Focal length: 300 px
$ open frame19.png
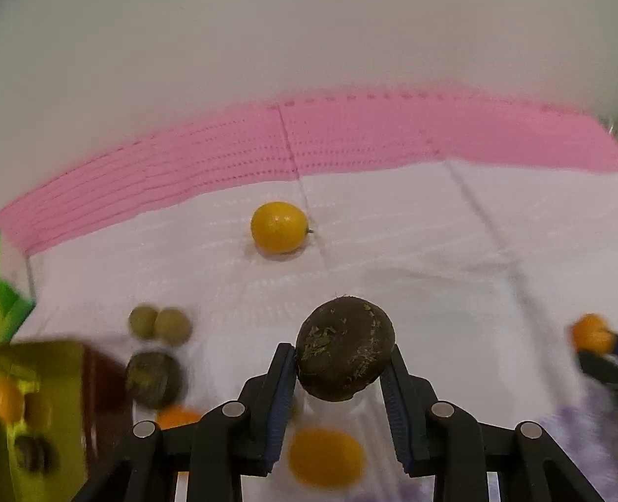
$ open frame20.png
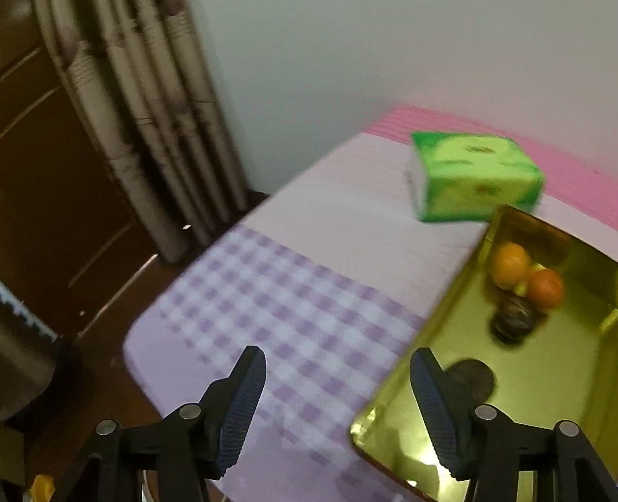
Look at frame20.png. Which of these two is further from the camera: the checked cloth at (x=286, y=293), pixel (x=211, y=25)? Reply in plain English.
Pixel (x=211, y=25) is further away.
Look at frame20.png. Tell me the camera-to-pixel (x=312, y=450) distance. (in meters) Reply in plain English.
0.175 m from the camera.
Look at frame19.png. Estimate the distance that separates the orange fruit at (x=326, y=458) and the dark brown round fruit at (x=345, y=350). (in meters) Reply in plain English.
Around 0.062 m.
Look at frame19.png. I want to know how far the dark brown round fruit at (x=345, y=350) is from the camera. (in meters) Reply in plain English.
Roughly 0.108 m.
